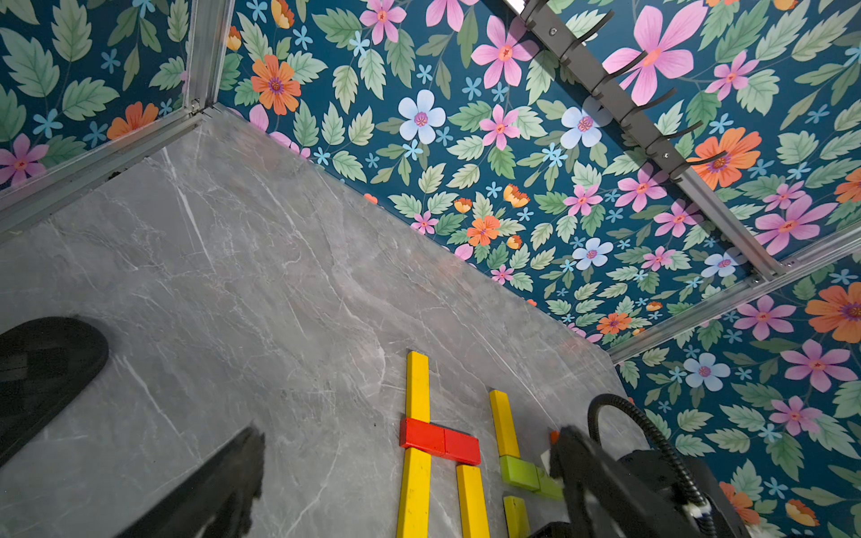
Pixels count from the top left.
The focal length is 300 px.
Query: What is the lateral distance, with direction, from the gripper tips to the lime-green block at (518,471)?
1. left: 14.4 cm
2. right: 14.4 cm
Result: 2.
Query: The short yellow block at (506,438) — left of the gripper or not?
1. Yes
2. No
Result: 2.
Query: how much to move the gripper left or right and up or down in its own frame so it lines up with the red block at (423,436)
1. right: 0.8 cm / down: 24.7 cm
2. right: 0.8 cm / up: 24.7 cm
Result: 1.
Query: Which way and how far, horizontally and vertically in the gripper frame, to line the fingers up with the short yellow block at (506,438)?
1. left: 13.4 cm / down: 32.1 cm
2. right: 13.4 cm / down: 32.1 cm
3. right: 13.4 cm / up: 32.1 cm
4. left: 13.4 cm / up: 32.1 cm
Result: 2.
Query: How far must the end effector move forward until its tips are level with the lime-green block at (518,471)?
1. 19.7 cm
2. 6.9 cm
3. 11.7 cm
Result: 1.
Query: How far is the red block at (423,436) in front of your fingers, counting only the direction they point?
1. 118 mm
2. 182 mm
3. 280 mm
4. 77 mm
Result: 2.
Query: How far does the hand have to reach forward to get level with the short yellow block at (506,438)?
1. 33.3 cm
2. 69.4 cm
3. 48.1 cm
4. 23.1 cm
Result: 4.
